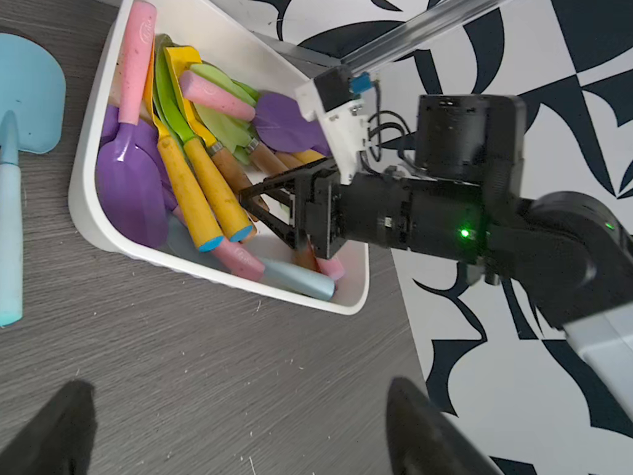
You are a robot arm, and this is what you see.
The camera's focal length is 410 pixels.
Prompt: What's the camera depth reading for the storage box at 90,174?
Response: 24.8 cm

